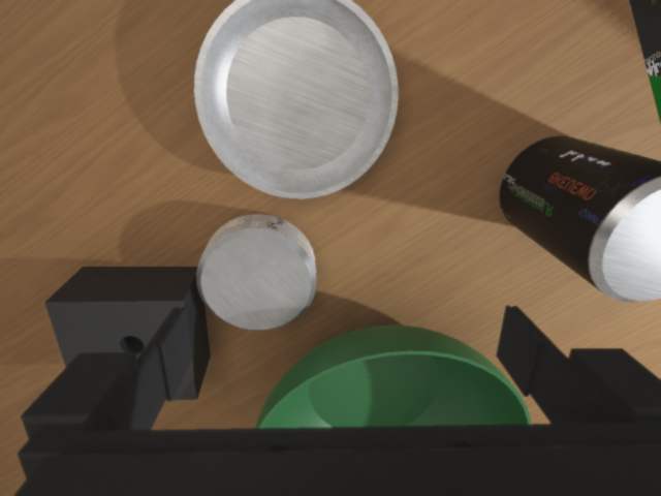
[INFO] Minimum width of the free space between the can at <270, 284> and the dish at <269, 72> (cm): 2.3cm
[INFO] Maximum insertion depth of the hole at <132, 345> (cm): 1.5cm
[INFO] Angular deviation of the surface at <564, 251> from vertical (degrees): 1 deg
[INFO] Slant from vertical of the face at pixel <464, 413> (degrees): 43 deg
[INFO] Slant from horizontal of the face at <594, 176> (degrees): 90 deg
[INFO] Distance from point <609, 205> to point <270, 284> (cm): 20.5cm
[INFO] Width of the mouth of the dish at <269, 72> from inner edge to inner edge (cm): 11.3cm
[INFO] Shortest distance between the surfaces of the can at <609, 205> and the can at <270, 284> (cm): 14.6cm
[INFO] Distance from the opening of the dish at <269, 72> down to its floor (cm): 2.1cm
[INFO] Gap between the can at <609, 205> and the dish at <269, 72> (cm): 9.7cm
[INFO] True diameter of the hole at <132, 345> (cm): 1.6cm
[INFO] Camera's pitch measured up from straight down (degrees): 26 deg
